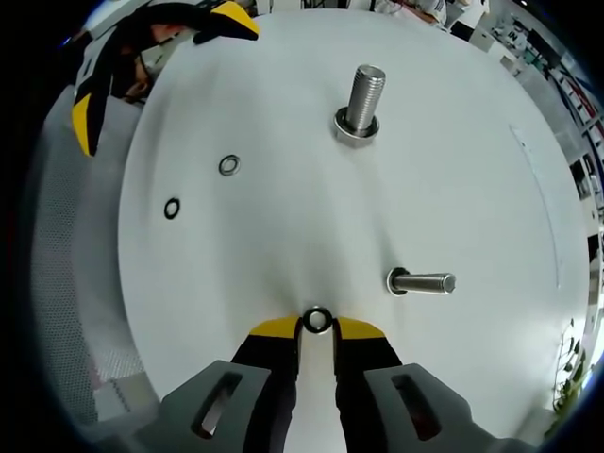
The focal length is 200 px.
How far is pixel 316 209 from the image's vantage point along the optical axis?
137mm

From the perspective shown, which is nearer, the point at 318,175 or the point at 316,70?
the point at 318,175

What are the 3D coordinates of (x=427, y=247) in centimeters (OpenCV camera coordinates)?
(8.8, 1.3, 13.0)

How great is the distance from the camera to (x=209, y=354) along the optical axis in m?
0.12

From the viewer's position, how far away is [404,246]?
130mm

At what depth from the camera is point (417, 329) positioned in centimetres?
11.7

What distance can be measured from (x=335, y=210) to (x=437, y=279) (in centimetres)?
8.2

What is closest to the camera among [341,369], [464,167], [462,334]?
[341,369]

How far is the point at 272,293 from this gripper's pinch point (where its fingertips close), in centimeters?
3.5

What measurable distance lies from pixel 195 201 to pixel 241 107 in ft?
0.34

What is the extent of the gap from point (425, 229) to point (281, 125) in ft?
0.47

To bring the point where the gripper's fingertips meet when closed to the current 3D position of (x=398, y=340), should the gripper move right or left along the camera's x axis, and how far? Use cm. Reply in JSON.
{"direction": "right", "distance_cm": 5.9}

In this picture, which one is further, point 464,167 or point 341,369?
point 464,167

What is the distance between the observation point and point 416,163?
145 mm

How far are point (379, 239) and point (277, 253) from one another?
0.07m

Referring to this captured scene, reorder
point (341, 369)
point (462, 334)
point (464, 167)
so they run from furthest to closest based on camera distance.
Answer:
point (464, 167), point (462, 334), point (341, 369)

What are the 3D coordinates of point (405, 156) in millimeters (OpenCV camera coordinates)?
(81, -62, 146)

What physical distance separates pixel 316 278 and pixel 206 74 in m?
0.29

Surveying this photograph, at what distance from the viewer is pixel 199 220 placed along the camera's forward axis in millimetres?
136

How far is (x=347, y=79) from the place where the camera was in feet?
0.55

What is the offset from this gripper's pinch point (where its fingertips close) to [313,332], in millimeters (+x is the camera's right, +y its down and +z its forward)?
(-1, 5, -7)

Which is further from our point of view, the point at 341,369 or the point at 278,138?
the point at 278,138

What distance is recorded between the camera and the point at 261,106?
16.0 centimetres

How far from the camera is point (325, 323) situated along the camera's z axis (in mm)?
120

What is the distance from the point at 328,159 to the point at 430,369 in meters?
0.19

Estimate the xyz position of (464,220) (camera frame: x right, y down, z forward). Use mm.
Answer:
(133, -9, 134)

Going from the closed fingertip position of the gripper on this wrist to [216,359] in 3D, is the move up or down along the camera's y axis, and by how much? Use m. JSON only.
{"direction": "down", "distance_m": 0.033}
